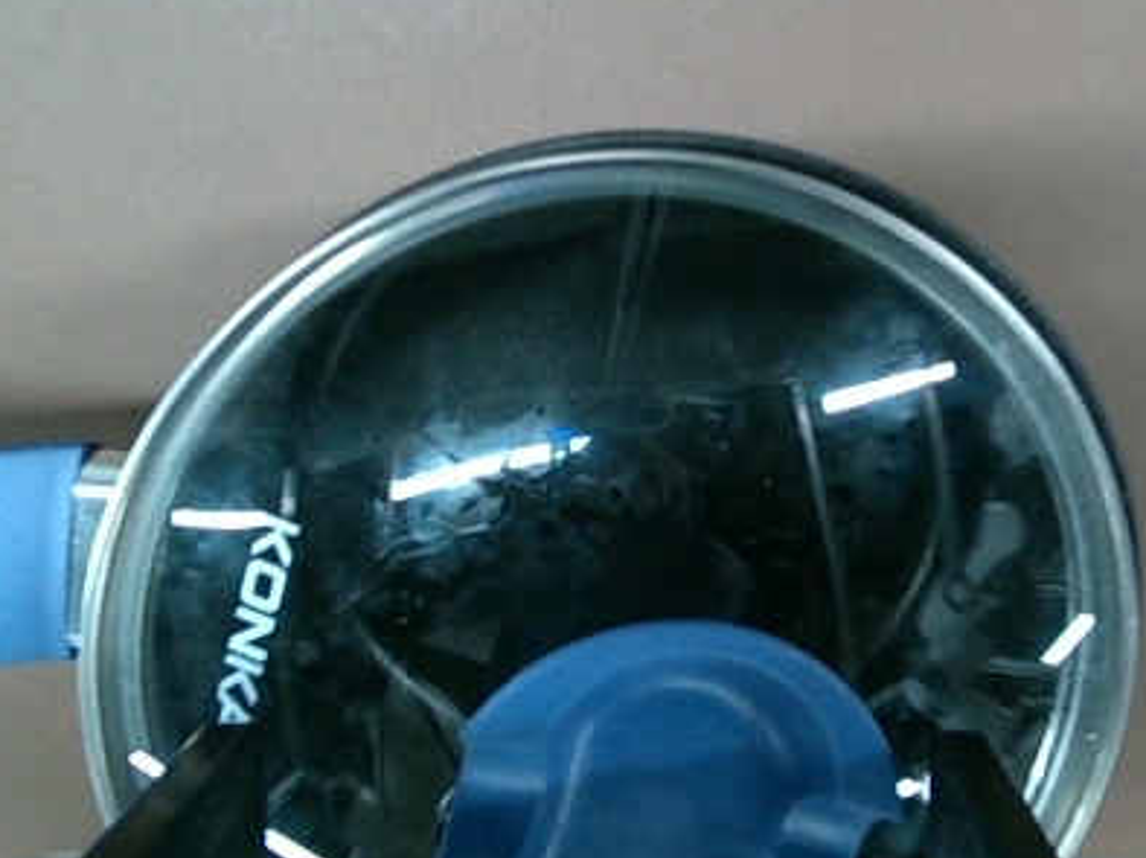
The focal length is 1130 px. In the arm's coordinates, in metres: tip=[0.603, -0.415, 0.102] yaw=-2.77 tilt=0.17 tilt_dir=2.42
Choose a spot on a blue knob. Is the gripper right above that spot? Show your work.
Blue knob: at (664, 821)
Where the gripper would land: (601, 750)
Error right in the image ≈ 0.008 m
Error up in the image ≈ 0.006 m, after correcting for the viewing angle (in raw pixels, the point is below the landing spot)
Image right, in the arm's axes = (cos(yaw), sin(yaw)) = (cos(-2.77), sin(-2.77)) = (-0.932, -0.363)
Image up, in the arm's axes = (-sin(yaw), cos(yaw)) = (0.363, -0.932)
Move = error right × image right + error up × image up = 0.008 × (-0.932, -0.363) + 0.006 × (0.363, -0.932) = (-0.005, -0.008) m
New position = tip + move = (0.603, -0.415) + (-0.005, -0.008) = (0.598, -0.423) m
Distance to move = √((-0.005)² + (-0.008)²) = 0.009 m
Lined up (within 0.02 m)? 0.009 < 0.02, so yes
